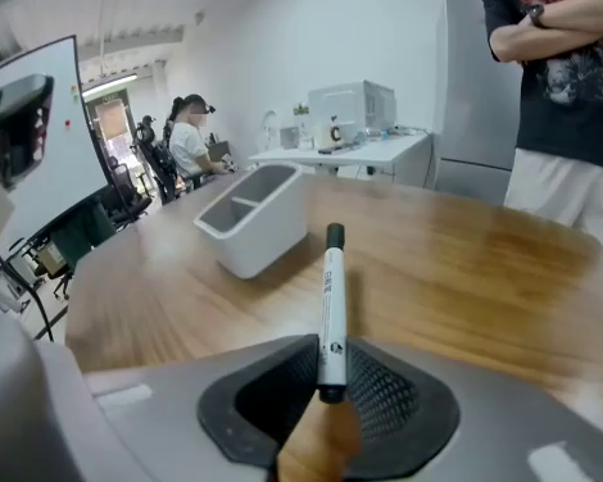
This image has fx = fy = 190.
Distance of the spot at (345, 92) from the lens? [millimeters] Maybe 695 mm.
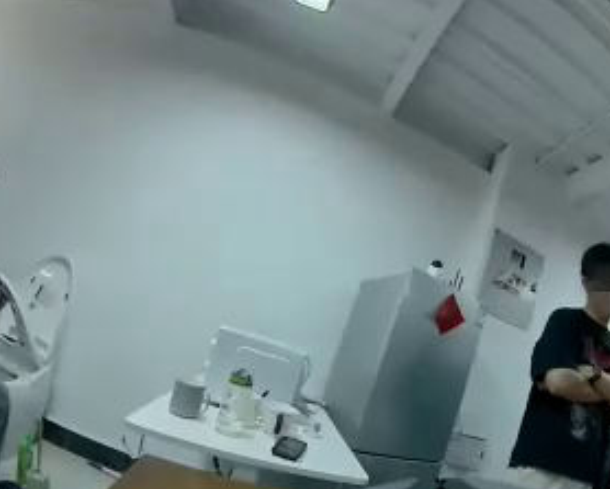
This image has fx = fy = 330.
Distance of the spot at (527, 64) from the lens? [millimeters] Maybe 1629 mm.
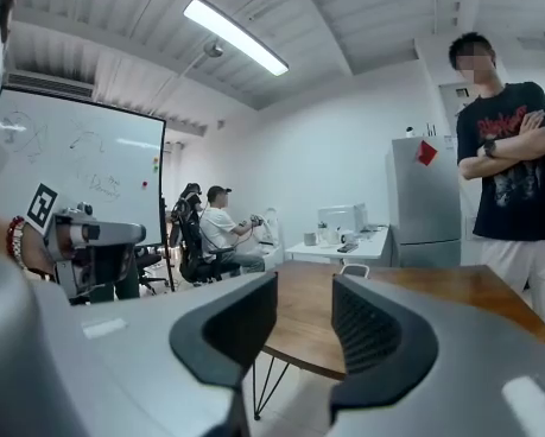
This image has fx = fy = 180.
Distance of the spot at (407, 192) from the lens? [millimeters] Maybe 1101 mm.
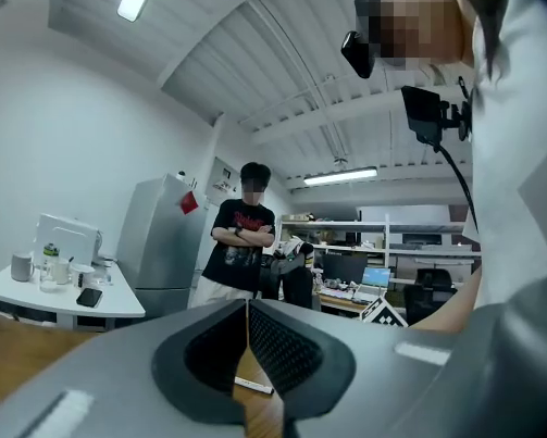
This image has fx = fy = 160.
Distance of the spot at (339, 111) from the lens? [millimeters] Maybe 1730 mm.
